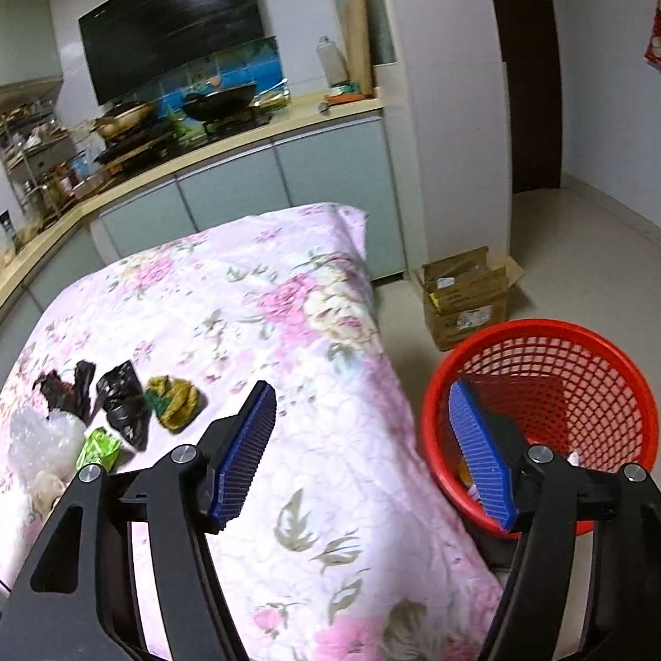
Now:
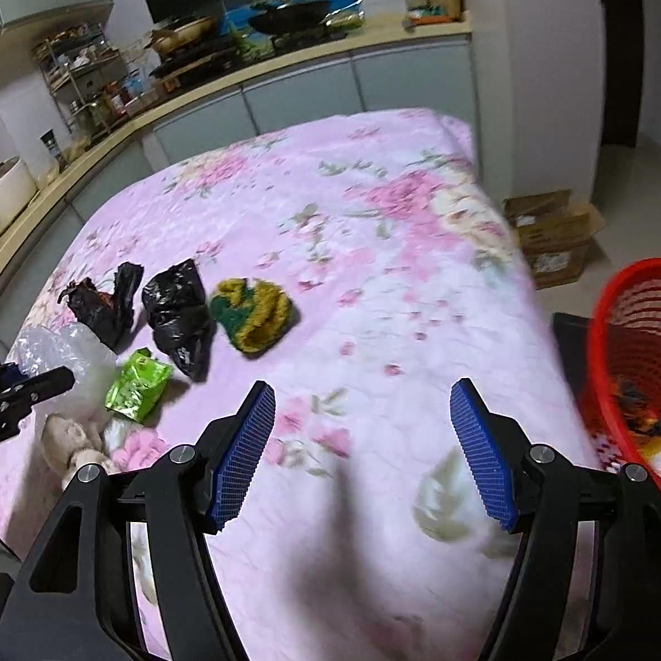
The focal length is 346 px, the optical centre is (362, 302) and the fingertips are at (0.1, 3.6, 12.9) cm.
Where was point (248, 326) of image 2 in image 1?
[169, 410]
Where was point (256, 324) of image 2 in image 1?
[174, 409]
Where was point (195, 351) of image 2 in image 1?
[137, 428]
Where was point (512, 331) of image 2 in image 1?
[348, 406]
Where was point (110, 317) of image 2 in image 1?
[73, 402]
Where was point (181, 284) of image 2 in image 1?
[123, 380]
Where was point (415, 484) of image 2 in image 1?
[276, 514]
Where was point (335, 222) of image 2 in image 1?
[232, 327]
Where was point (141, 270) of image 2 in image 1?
[93, 367]
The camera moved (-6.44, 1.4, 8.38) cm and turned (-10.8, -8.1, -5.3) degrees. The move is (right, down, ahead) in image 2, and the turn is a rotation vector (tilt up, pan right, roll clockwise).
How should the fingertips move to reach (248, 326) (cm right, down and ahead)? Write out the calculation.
Match in image 1: (169, 410)
Lens distortion: too large to triangulate
Depth by eye ≈ 20.4 cm
Right of the camera ≈ -7.0 cm
Down from the camera ≈ 1.4 cm
From the fingertips = (right, down, depth) − fingertips = (-7.0, 1.4, 20.4) − (0.1, 3.6, 12.9) = (-7.1, -2.2, 7.5) cm
Between the fingers? no
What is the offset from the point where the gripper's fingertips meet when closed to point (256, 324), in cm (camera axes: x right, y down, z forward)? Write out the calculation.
Match in image 1: (174, 409)
Lens distortion: too large to triangulate
Depth by eye ≈ 20.6 cm
Right of the camera ≈ -6.5 cm
Down from the camera ≈ 1.4 cm
From the fingertips = (right, down, depth) − fingertips = (-6.5, 1.4, 20.6) − (0.1, 3.6, 12.9) = (-6.6, -2.2, 7.7) cm
Between the fingers? no
